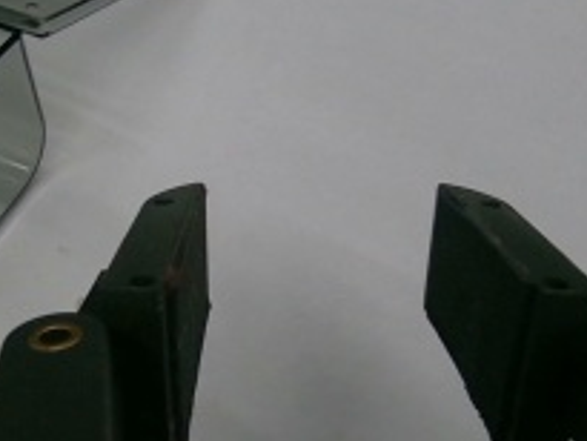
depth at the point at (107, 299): 2.8 in.
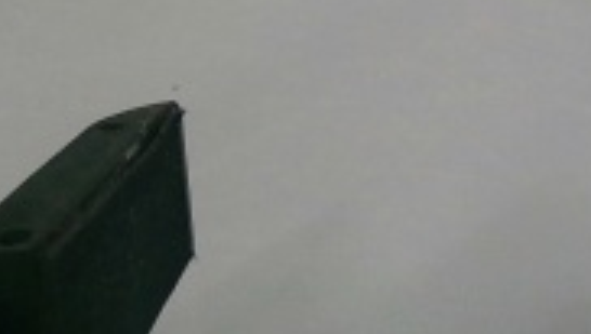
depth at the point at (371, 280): 5.7 in.
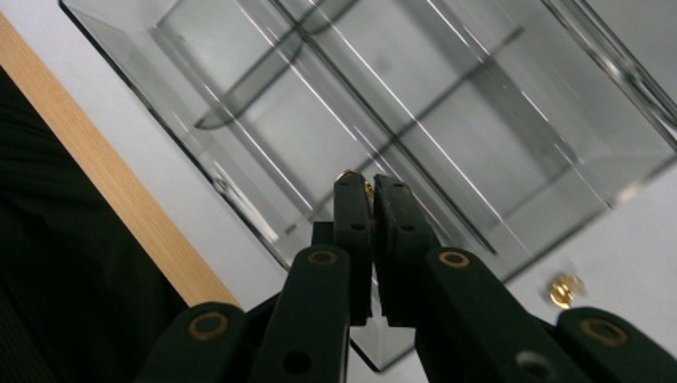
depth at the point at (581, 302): 6.2 in.
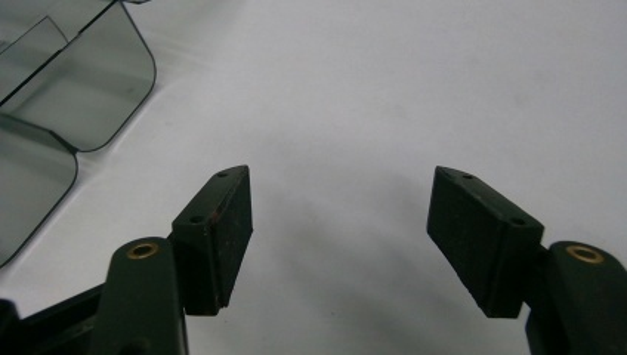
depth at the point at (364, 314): 4.3 in.
